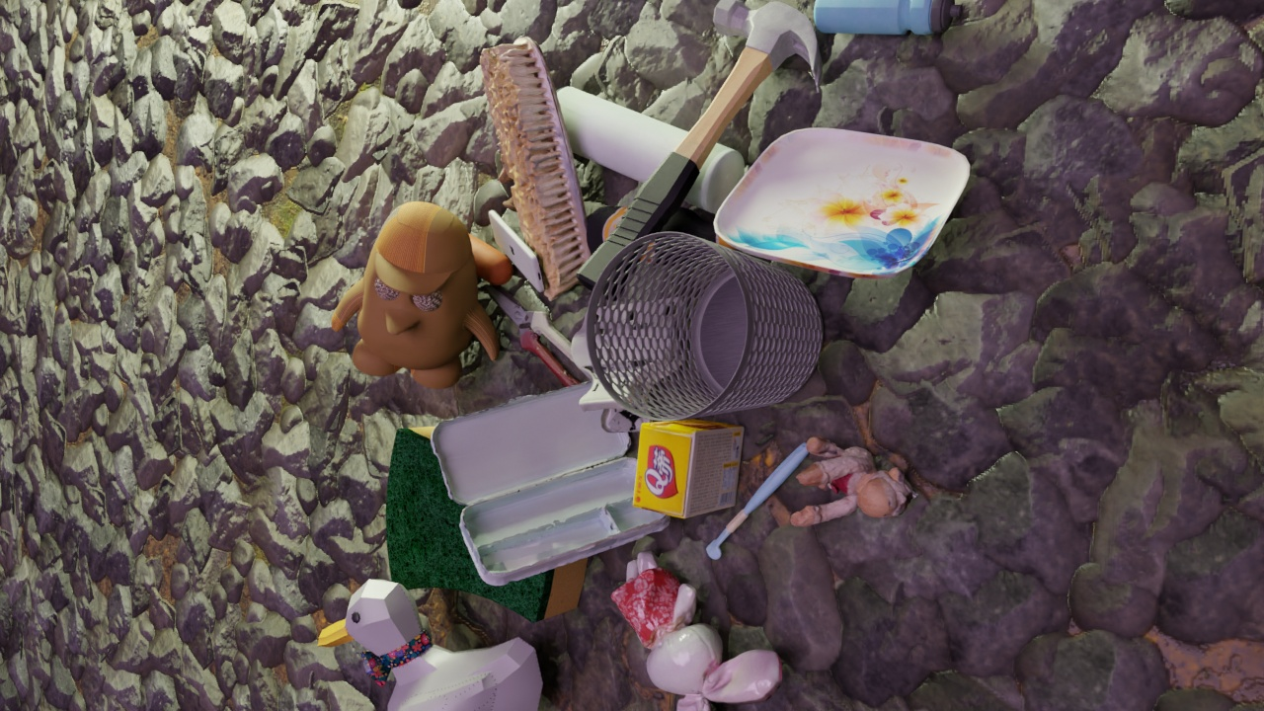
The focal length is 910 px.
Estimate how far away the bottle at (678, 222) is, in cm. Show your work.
Edge pixels: (586, 227), (712, 215)
Physical span parallel to the image plane ≈ 12.9 cm
Span in the image = √((712 - 586)² + (227 - 215)²) = 127 px
Distance from the camera = focal length · physical span / span in the image = 910 · 12.9 / 127 = 92.4 cm
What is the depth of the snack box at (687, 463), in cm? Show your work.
Edge pixels: (636, 467), (739, 467)
Physical span parallel to the image plane ≈ 10.0 cm
Span in the image = 739 - 636 = 103 px
Distance from the camera = focal length · physical span / span in the image = 910 · 10.0 / 103 = 88.3 cm
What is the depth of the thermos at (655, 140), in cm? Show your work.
Edge pixels: (556, 96), (745, 170)
Physical span parallel to the image plane ≈ 21.1 cm
Span in the image = √((745 - 556)² + (170 - 96)²) = 203 px
Distance from the camera = focal length · physical span / span in the image = 910 · 21.1 / 203 = 94.6 cm
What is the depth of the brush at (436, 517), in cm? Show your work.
Edge pixels: (392, 450), (576, 606)
Physical span parallel to the image plane ≈ 27.8 cm
Span in the image = √((576 - 392)² + (606 - 450)²) = 241 px
Distance from the camera = focal length · physical span / span in the image = 910 · 27.8 / 241 = 105.0 cm
